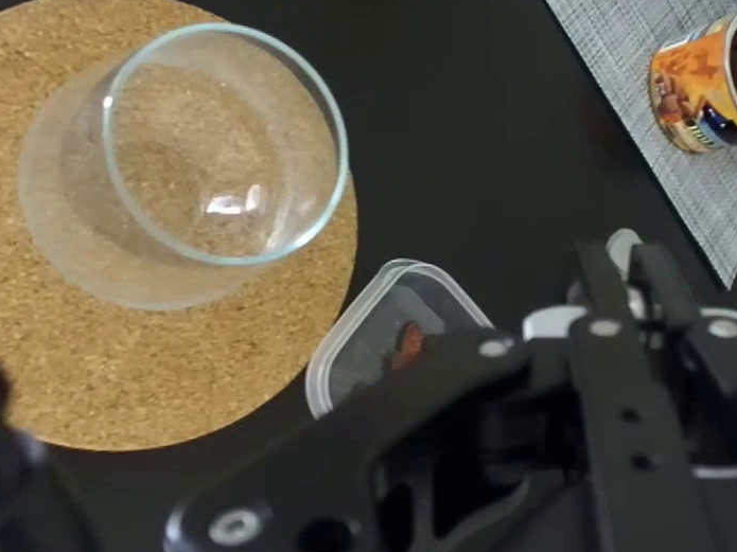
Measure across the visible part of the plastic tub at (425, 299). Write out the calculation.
True size ≈ 7.9 cm
Edge pixels: (309, 362), (459, 285)
Size in pixels = √((459 - 309)² + (362 - 285)²) = 169 px
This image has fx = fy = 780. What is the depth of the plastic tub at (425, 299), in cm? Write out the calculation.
Distance = focal length · true size / size in pixels = 780 · 7.9 / 169 = 36.5 cm
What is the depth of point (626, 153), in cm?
50.4
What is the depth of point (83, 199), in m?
0.23
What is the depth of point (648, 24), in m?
0.53
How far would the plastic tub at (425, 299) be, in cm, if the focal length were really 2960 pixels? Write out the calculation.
Distance = focal length · true size / size in pixels = 2960 · 7.9 / 169 = 138.4 cm
